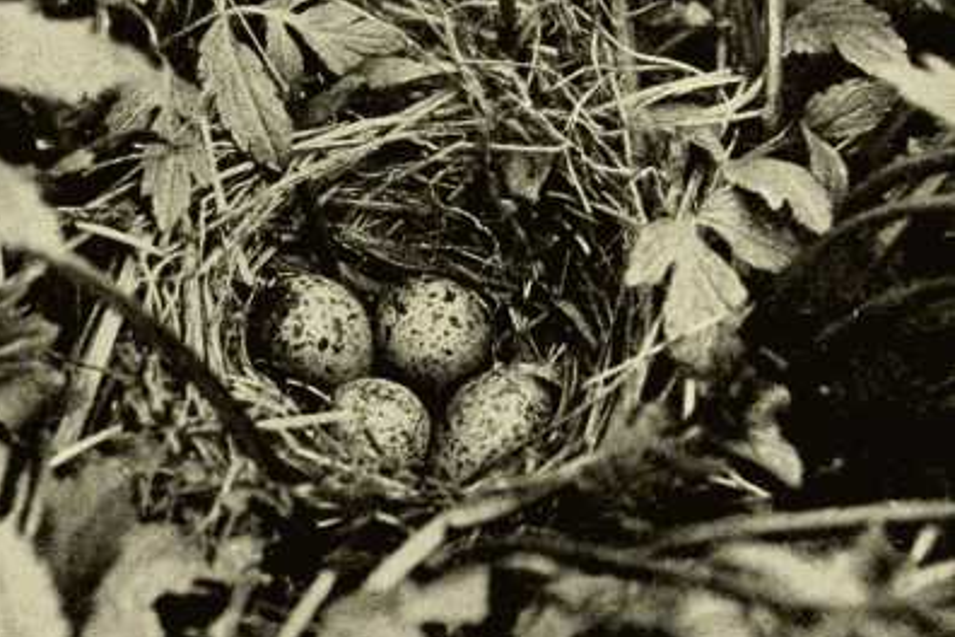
**Question:** Need depth of the speckled egg located at 432,331 from the camera. Use mm.
**Answer:** approx. 344 millimeters

**Question:** Of the two, the surface at 852,437 and the surface at 288,290, which is closest to the camera?
**Answer:** the surface at 852,437

**Question:** Does the surface at 203,474 sit beyond the 560 millimeters mark from the camera?
**Answer:** no

**Question:** What's the depth to the surface at 825,348 (mm)?
**Answer:** approx. 291 millimeters

**Question:** Not the pixel distance, the real one: how far is the speckled egg located at 432,331 from the surface at 288,290 (mm)?
**Answer:** approx. 26 millimeters

